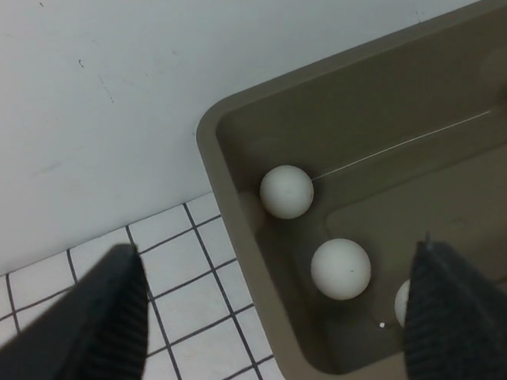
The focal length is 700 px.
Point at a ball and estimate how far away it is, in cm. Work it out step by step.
Pixel: (338, 265)
Edges: (340, 239), (340, 300)
Size in pixels = 300 - 239 = 61 px
True size ~ 3.8 cm
Depth = focal length * true size / size in pixels = 700 * 3.8 / 61 = 43.6 cm
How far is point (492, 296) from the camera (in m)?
0.094
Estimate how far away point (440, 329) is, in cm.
9.9
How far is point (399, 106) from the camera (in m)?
0.517
